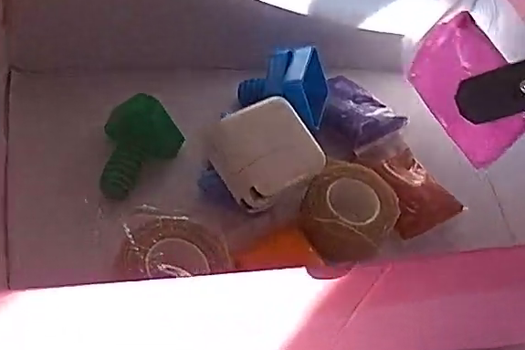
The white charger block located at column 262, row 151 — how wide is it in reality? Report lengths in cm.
4.9 centimeters
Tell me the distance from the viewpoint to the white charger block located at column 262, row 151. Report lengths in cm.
32.2 centimeters
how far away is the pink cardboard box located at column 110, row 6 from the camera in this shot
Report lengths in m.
0.340 meters
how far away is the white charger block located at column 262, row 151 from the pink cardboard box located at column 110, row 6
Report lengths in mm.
121 millimeters
